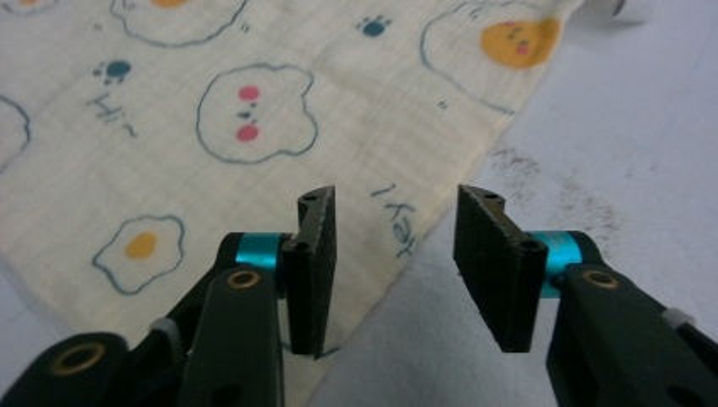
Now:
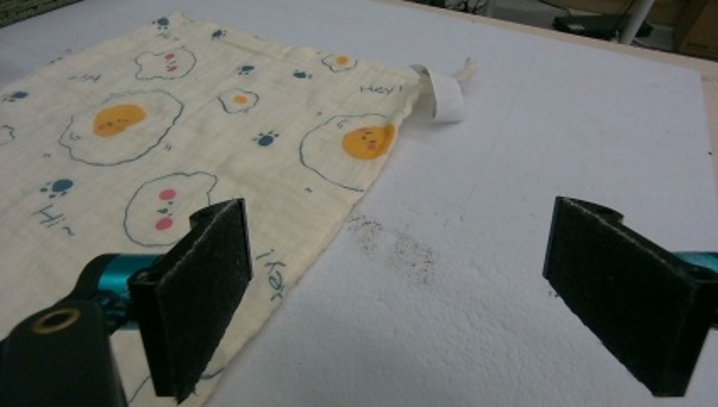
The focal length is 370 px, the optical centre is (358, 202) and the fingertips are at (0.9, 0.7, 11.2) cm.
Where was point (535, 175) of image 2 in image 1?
out of view
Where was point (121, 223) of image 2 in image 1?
[193, 126]
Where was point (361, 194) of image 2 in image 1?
[511, 117]
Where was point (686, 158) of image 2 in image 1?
out of view
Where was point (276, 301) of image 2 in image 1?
[403, 259]
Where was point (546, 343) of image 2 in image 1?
out of view
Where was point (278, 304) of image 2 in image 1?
[405, 263]
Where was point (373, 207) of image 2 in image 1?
[525, 138]
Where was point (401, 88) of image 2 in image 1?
out of view
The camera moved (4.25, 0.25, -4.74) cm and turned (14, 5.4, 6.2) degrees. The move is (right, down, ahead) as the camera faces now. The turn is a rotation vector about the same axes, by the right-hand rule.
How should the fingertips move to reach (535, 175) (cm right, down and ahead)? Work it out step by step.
Same point in image 1: out of view, so can't triangulate
Depth by eye ≈ 21.6 cm
Right of the camera = (x - centre x) × depth / focal length = (535 - 358) × 21.6 / 370 = 10.3 cm
Down from the camera = (y - centre y) × depth / focal length = (175 - 202) × 21.6 / 370 = -1.6 cm
Offset = (right, down, depth) - fingertips = (10.3, -1.6, 21.6) - (0.9, 0.7, 11.2) = (9.4, -2.3, 10.4) cm
Between the fingers? no
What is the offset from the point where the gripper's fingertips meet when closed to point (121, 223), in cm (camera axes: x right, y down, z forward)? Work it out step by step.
Same point in image 1: (193, 126)
Lens distortion: small, but there's too little parallax to triangulate reliably
Depth by eye ≈ 19.1 cm
Right of the camera ≈ -12.4 cm
Down from the camera ≈ 1.0 cm
Offset = (right, down, depth) - fingertips = (-12.4, 1.0, 19.1) - (0.9, 0.7, 11.2) = (-13.3, 0.3, 7.9) cm
Between the fingers? no
